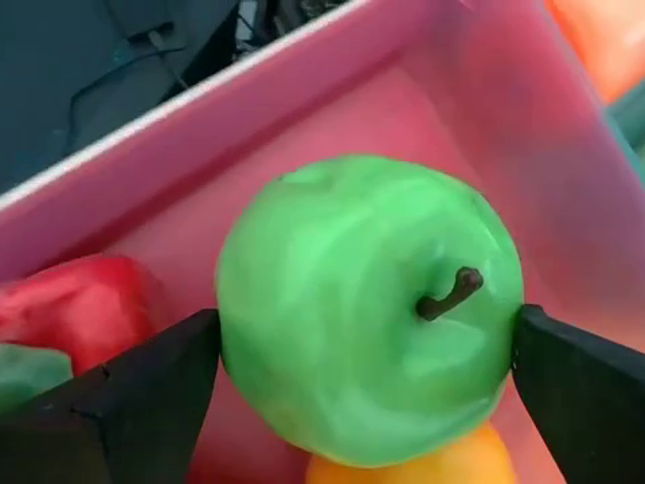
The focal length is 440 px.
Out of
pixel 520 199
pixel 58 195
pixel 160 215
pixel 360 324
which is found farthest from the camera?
pixel 520 199

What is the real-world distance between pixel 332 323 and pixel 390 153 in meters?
0.122

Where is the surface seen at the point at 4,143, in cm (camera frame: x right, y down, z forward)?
(-32.0, -9.9, 43.3)

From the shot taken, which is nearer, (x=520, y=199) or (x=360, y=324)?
(x=360, y=324)

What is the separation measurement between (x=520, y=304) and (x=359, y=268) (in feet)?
0.151

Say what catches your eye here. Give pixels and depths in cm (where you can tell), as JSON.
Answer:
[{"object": "orange", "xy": [407, 468]}, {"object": "red fruit", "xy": [35, 323]}, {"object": "stem", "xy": [456, 293], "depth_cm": 8.1}, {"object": "green apple", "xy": [356, 303], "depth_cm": 7.9}]

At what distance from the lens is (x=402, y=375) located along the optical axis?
8.3 centimetres

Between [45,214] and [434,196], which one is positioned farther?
[45,214]

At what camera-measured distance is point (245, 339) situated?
8.7cm

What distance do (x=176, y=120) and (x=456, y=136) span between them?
0.428 ft

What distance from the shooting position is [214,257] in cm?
16.4

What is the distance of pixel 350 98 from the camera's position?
0.591 ft

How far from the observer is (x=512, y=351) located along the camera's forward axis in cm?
10.1

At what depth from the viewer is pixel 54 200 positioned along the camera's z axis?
104mm

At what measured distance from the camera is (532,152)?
7.28 inches

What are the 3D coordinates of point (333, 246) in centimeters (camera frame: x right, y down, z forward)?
(0.2, 0.1, 8.0)

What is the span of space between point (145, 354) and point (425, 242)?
0.056 meters

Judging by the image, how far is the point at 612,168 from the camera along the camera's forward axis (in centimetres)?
16.5
